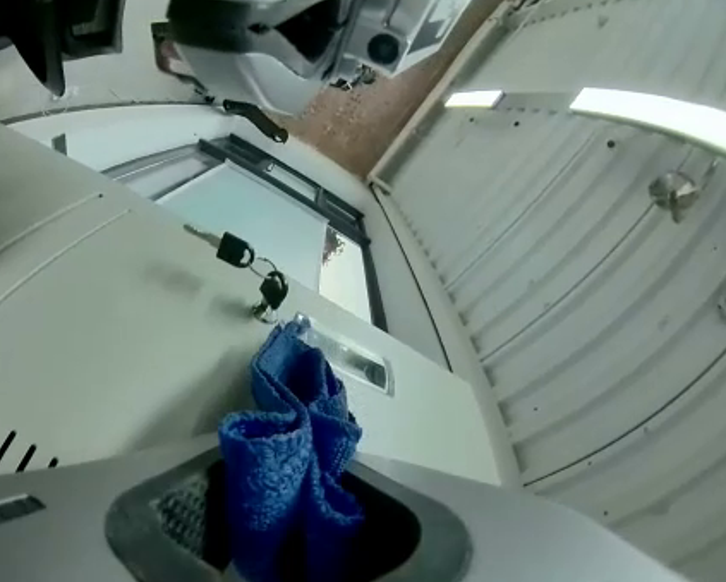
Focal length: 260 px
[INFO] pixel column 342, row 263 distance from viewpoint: 240.3 centimetres.
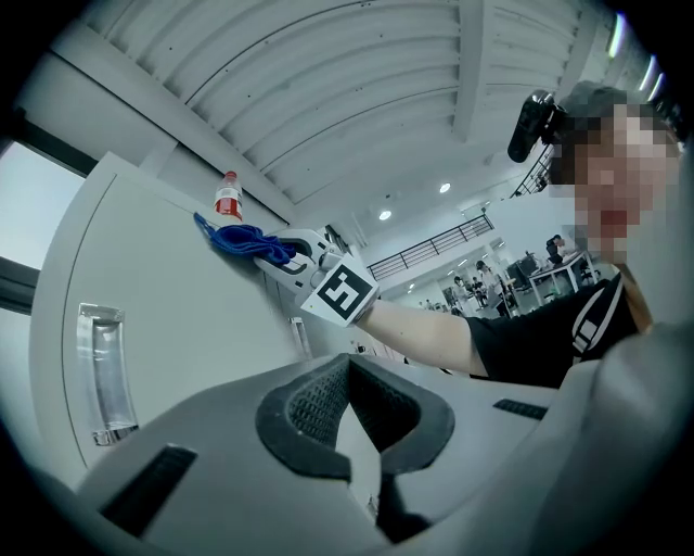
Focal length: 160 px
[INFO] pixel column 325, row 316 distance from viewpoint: 19.1 centimetres.
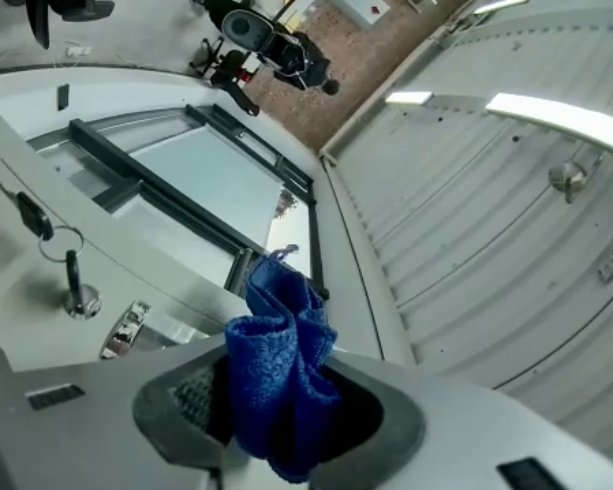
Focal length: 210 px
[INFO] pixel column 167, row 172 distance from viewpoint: 126.6 centimetres.
